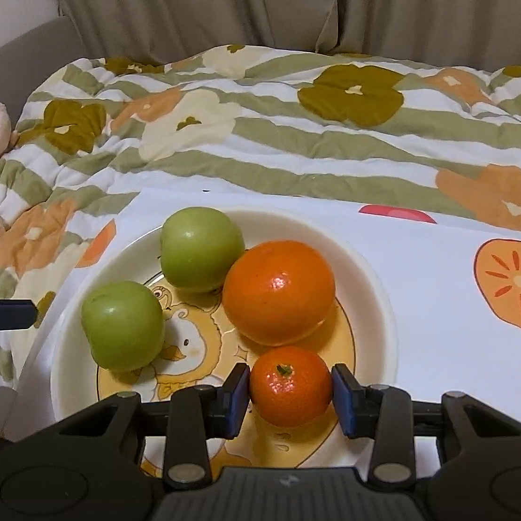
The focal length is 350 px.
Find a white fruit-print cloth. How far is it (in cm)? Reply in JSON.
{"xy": [447, 291], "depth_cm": 22.3}
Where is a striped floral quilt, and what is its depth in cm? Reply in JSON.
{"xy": [329, 141], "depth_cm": 65.8}
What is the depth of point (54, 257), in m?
0.559
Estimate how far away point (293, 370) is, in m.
0.127
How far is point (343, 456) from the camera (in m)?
0.133
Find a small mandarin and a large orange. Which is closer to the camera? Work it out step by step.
Small mandarin: at (289, 387), depth ~ 12.3 cm
Large orange: at (280, 291), depth ~ 17.2 cm
Compare the depths: 12.3 < 17.2
Closer: small mandarin
